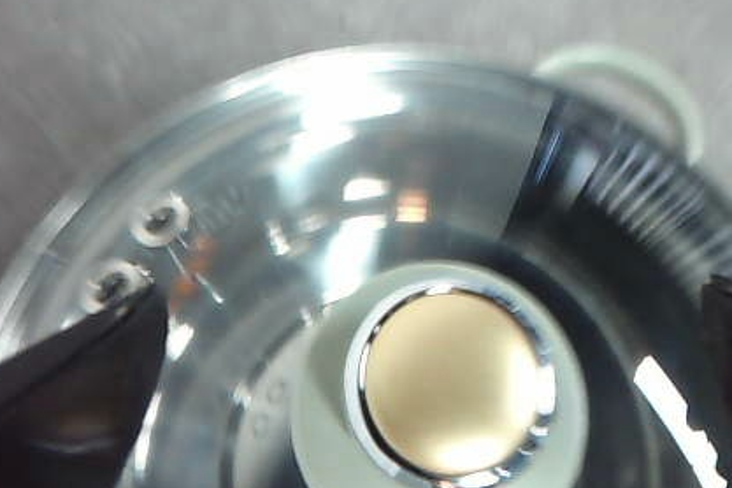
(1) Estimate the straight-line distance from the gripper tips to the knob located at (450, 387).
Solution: About 4.8 centimeters from the knob located at (450, 387).
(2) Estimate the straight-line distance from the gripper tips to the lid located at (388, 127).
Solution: About 15.1 centimeters from the lid located at (388, 127).
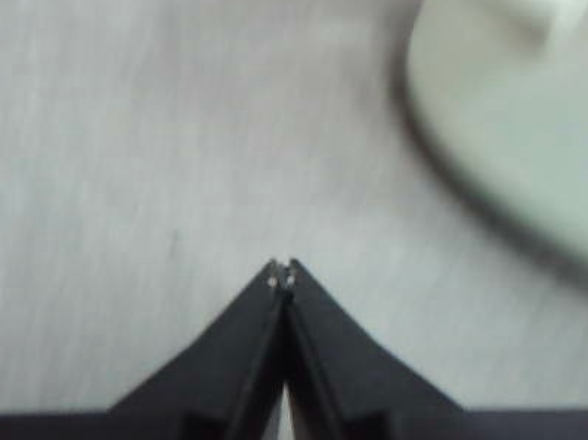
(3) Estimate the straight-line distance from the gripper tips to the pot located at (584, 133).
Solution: About 16.8 centimeters from the pot located at (584, 133).
